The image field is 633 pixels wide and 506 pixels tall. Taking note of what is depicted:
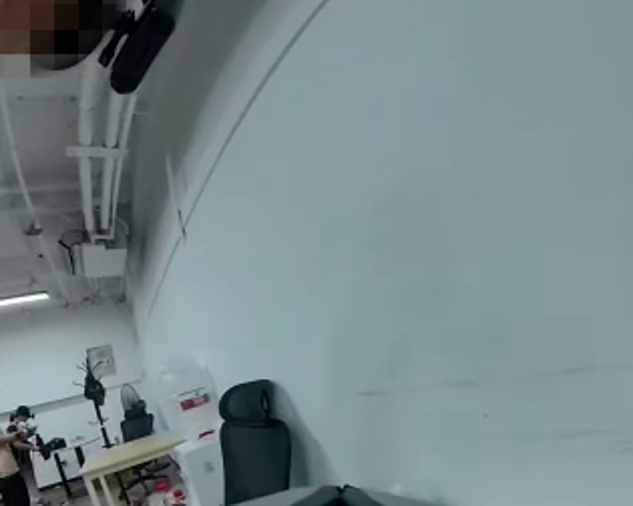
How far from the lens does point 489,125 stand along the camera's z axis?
0.492 meters

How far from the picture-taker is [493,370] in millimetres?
454

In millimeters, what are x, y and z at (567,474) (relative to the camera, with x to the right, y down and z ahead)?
(421, 340, 312)

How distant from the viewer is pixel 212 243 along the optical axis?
59.56 inches

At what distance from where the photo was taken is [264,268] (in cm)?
109.2

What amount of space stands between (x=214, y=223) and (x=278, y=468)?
3.661ft

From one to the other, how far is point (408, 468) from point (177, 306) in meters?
2.033

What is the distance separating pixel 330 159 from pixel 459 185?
37.3cm

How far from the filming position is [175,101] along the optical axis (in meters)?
1.980

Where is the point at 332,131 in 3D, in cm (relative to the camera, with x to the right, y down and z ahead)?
(3.8, -31.8, 81.1)

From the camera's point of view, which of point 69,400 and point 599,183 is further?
point 69,400

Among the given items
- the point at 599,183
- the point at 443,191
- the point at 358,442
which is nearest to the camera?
the point at 599,183

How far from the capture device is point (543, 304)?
402 mm

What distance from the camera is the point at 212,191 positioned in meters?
1.492

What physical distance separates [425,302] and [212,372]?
1.499 meters

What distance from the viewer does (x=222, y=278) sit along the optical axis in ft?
4.666

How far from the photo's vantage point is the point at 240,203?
48.87 inches

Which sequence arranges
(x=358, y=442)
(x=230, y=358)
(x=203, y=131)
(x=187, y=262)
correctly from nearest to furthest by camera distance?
(x=358, y=442) < (x=230, y=358) < (x=203, y=131) < (x=187, y=262)

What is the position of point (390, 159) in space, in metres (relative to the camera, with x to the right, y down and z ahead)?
(0.155, -0.205, 0.661)

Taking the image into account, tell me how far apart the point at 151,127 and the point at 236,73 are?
163.0cm

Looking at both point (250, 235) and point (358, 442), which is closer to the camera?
point (358, 442)

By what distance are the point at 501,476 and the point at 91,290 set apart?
590.6 cm

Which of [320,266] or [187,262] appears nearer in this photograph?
[320,266]
